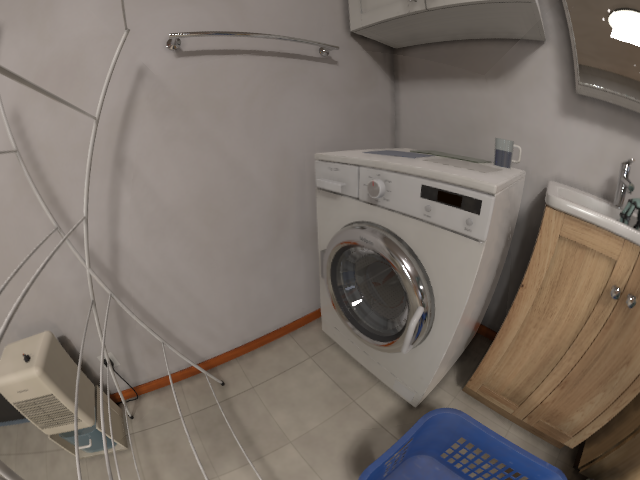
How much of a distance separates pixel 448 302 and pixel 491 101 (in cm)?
83.6

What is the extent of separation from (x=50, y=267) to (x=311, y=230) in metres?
1.04

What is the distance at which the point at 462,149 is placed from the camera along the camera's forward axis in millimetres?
902

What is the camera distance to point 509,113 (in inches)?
26.22

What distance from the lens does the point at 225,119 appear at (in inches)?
26.62

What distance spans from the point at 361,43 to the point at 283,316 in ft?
4.42

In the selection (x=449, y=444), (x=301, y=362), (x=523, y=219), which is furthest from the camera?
(x=301, y=362)

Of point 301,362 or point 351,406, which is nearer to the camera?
point 351,406

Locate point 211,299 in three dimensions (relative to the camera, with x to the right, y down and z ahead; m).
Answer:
(-0.419, 0.230, 0.858)

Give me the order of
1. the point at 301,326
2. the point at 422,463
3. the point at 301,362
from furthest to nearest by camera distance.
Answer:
the point at 301,326, the point at 301,362, the point at 422,463

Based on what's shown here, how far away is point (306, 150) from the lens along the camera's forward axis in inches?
35.41

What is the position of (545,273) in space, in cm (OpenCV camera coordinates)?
(57.1, 8.5, 42.4)

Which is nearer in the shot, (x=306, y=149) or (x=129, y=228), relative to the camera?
(x=129, y=228)

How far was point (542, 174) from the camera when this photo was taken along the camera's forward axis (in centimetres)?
63.7

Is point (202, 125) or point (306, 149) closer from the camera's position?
point (202, 125)

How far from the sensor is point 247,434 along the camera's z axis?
0.67 meters

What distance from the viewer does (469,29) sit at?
0.56m

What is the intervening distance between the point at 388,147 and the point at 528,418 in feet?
4.52

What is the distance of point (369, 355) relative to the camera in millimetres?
884

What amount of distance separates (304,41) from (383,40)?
482mm

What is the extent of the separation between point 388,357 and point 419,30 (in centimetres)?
130.7

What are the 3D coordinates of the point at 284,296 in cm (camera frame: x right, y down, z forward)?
(-16.2, 25.7, 108.0)

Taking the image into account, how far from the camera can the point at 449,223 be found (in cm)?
48.1
